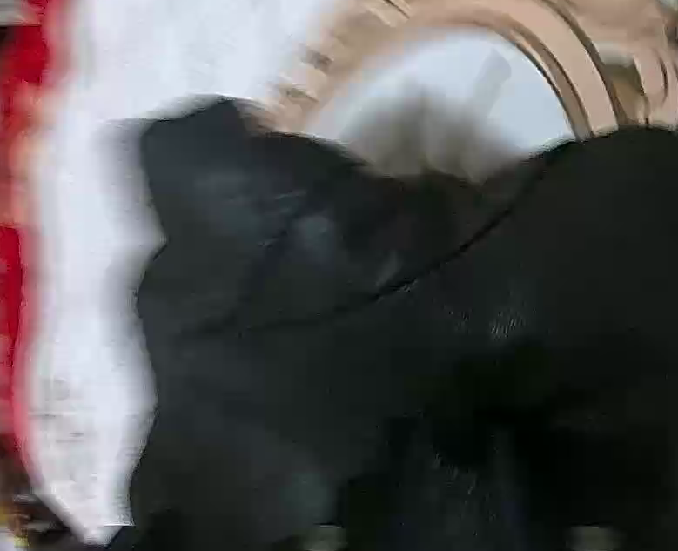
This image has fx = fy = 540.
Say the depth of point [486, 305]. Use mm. 111 mm
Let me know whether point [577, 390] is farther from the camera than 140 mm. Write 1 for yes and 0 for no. 0
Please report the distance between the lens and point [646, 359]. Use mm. 102 mm
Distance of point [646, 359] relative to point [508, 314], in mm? 33 mm
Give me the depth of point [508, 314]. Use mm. 110 mm
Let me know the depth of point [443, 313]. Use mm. 114 mm
